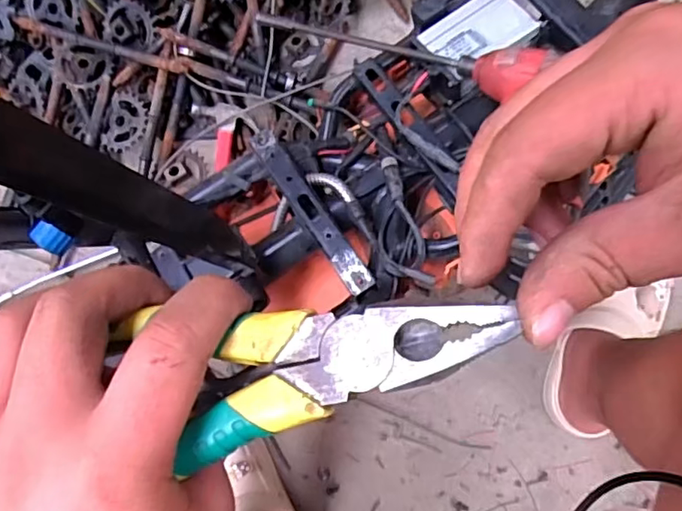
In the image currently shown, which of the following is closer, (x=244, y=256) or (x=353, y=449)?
(x=244, y=256)

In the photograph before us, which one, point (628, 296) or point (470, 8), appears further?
point (628, 296)

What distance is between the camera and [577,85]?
155mm

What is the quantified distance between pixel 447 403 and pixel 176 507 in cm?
65.3

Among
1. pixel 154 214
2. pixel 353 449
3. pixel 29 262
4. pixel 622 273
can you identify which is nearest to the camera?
pixel 622 273

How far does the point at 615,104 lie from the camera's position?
14.8 cm

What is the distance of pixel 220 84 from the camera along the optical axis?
2.923 ft

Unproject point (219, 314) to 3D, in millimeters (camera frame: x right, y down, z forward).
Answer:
(-38, 19, 184)

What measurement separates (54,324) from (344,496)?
67.4 centimetres

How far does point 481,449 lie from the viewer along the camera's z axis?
0.77 metres

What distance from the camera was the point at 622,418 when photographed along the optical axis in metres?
0.46

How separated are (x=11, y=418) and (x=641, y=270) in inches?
7.22

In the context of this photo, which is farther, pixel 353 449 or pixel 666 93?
pixel 353 449

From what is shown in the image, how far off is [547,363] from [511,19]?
0.44 meters

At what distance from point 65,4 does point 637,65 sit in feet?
3.16

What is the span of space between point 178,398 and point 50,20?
3.043 feet

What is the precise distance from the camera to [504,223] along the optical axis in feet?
0.57

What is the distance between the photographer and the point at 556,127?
0.511ft

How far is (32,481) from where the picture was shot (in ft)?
0.53

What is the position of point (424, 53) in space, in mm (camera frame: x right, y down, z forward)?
(80, -193, 559)

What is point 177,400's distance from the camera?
0.17 m

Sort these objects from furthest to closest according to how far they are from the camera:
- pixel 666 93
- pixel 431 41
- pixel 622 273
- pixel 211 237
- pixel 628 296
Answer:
pixel 628 296 > pixel 431 41 > pixel 211 237 > pixel 622 273 > pixel 666 93

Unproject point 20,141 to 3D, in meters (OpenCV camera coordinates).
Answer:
(-0.155, -0.055, 0.282)
